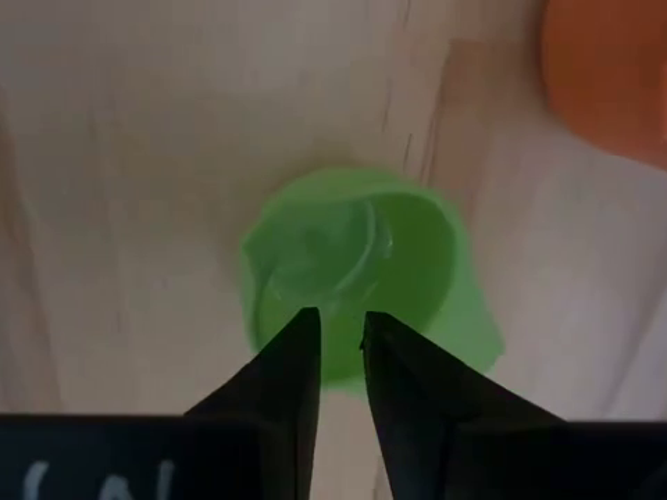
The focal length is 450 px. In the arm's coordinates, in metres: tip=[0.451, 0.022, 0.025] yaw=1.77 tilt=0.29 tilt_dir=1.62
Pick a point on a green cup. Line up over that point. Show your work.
Green cup: pixel (356, 243)
Spot straight below the gripper: (316, 284)
Gap right in the picture ≈ 0.012 m
Gap up in the picture ≈ 0.012 m
Picture right, in the arm's axes = (cos(yaw), sin(yaw)) = (cos(1.77), sin(1.77)) = (-0.198, 0.980)
Picture up, in the arm's axes = (-sin(yaw), cos(yaw)) = (-0.980, -0.198)
Move = gap right · picture right + gap up · picture up = 0.012 · (-0.198, 0.980) + 0.012 · (-0.980, -0.198) = (-0.014, 0.009) m
Target = tip + move = (0.451, 0.022) + (-0.014, 0.009) = (0.437, 0.031) m
Length of the move = √((-0.014)² + 0.009²) = 0.017 m
Lined up before the move (within 0.02 m)? 0.017 < 0.02, so yes
